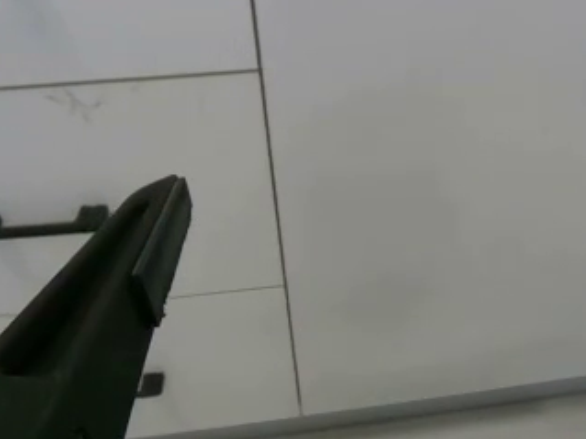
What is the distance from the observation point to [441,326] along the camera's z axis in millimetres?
619

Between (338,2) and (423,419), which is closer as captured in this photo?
(338,2)

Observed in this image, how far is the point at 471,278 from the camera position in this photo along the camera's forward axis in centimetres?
58.1

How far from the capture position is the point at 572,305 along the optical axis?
616mm

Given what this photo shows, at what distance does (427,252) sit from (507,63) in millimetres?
191

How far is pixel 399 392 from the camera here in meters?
0.681

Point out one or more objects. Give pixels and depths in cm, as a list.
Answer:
- drawers (30, 184): 49.9 cm
- closed white cabinet door (469, 131): 48.2 cm

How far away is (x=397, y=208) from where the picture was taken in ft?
1.721

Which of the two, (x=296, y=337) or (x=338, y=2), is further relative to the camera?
(x=296, y=337)

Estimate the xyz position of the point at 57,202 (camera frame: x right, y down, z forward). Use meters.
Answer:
(-0.184, -0.013, 0.510)

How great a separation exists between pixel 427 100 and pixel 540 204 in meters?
0.162

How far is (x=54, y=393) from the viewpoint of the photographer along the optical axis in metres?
0.080

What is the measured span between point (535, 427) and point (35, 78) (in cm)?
69.5

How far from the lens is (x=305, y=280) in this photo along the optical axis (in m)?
0.570

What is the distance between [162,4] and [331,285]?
286 millimetres

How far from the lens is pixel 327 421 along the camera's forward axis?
2.535ft

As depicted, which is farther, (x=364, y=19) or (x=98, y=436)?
(x=364, y=19)

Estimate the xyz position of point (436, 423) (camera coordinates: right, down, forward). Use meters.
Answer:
(0.190, 0.271, 0.777)
